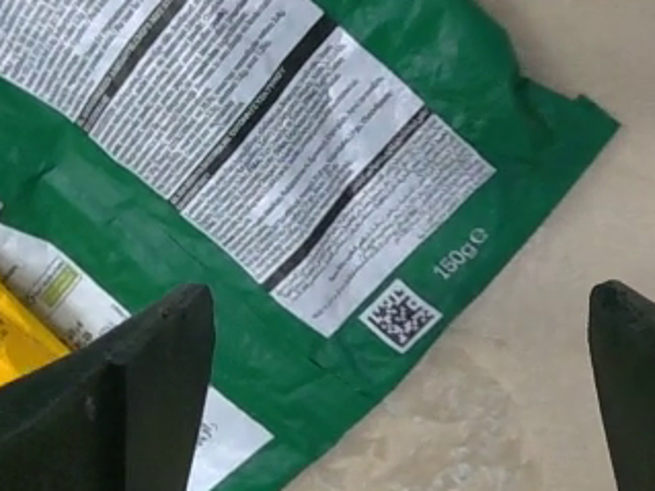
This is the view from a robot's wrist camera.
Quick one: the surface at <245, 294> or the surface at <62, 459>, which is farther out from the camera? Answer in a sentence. The more distant is the surface at <245, 294>.
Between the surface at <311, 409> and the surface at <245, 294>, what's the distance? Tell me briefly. Approximately 3.8 cm.
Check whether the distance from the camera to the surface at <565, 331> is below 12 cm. No
